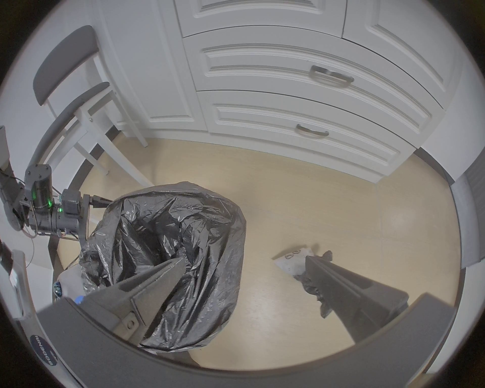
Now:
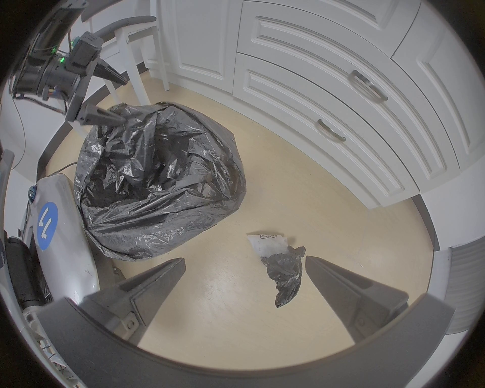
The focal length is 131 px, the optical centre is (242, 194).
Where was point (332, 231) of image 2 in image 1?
[350, 221]
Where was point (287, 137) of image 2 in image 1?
[273, 151]
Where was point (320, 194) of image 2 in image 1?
[325, 191]
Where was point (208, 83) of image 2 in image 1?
[182, 128]
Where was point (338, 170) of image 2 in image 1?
[332, 162]
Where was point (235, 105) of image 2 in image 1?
[214, 139]
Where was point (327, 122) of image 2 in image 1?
[305, 124]
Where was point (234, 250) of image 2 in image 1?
[265, 278]
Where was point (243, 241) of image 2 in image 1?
[270, 266]
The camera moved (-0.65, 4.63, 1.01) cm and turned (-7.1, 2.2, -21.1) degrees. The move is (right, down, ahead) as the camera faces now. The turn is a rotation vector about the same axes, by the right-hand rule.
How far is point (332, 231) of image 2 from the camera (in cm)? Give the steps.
Match in image 1: (350, 221)
Lens distortion: too large to triangulate
Depth by eye ≈ 41.5 cm
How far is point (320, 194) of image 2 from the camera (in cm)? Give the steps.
Match in image 1: (325, 191)
Lens distortion: too large to triangulate
Depth by eye ≈ 45.8 cm
